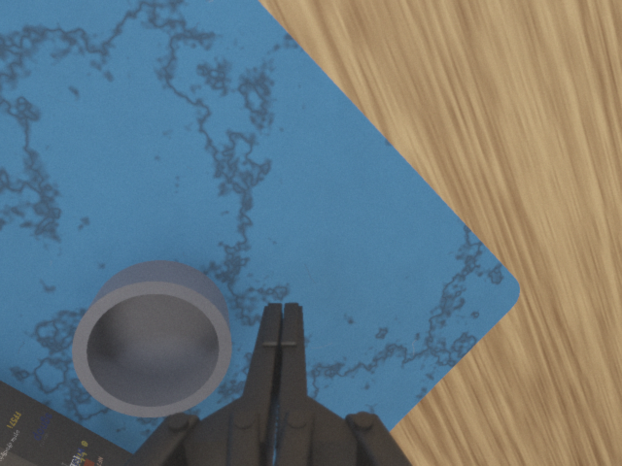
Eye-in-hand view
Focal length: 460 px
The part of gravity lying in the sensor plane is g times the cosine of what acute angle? 70°
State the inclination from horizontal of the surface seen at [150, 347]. 0°
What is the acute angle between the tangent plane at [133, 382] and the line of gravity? 1°
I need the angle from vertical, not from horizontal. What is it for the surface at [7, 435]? 0°
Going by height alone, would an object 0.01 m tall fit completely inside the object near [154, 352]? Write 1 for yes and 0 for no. 1
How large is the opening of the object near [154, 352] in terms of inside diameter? 0.05 m
